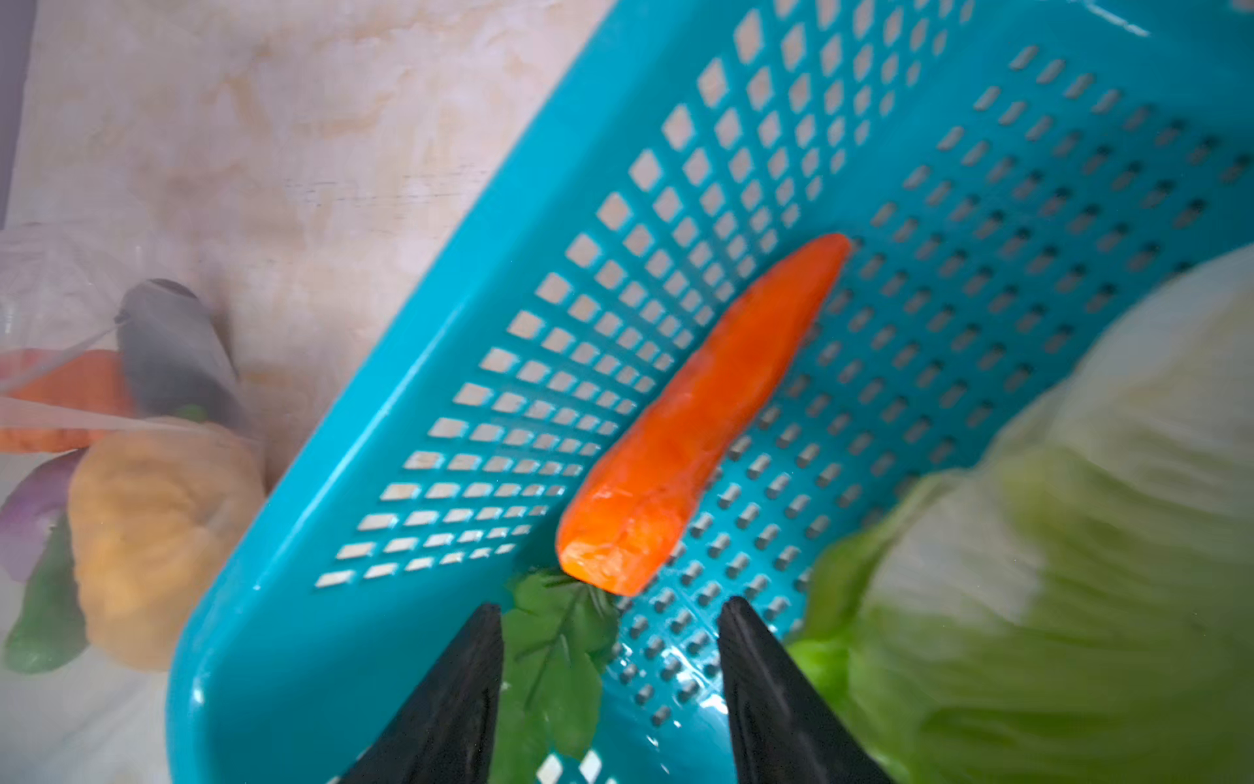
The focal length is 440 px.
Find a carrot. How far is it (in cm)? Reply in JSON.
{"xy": [633, 504], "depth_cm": 15.0}
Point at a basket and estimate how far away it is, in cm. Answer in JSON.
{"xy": [1021, 142], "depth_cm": 14.3}
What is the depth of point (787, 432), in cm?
16.2
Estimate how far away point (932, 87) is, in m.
0.15
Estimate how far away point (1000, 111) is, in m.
0.15
